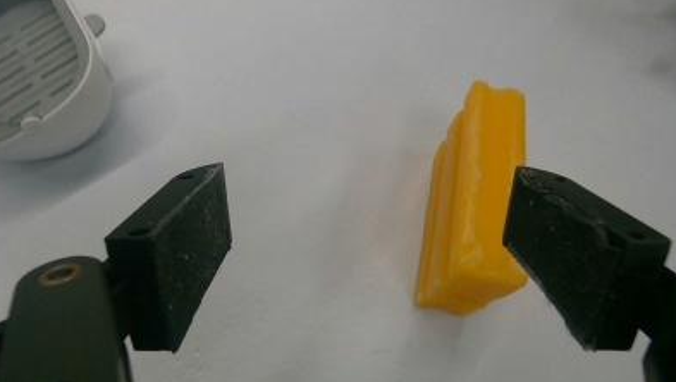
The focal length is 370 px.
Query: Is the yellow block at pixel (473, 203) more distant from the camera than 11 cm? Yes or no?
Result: Yes
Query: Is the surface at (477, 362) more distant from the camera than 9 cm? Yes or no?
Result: Yes
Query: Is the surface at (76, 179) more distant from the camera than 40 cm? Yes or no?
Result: No
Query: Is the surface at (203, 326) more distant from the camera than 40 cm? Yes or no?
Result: No
